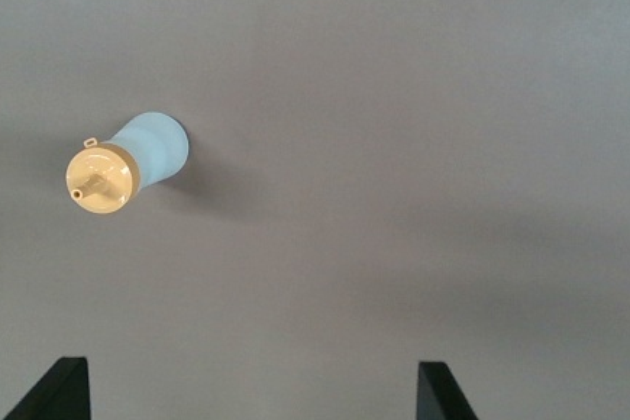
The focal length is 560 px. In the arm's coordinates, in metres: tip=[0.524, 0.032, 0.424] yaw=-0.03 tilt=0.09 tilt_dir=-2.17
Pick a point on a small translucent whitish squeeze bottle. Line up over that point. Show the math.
Small translucent whitish squeeze bottle: at (148, 151)
Where the gripper would land: (299, 148)
Error right in the image ≈ -0.127 m
Error up in the image ≈ 0.014 m
Image right, in the arm's axes = (cos(yaw), sin(yaw)) = (cos(-0.03), sin(-0.03)) = (1.000, -0.030)
Image up, in the arm's axes = (-sin(yaw), cos(yaw)) = (0.030, 1.000)
Move = error right × image right + error up × image up = -0.127 × (1.000, -0.030) + 0.014 × (0.030, 1.000) = (-0.127, 0.018) m
Target = tip + move = (0.524, 0.032) + (-0.127, 0.018) = (0.397, 0.050) m
Distance to move = √((-0.127)² + 0.018²) = 0.128 m
Lined up before the move (within 0.02 m)? 0.128 ≥ 0.02, so no
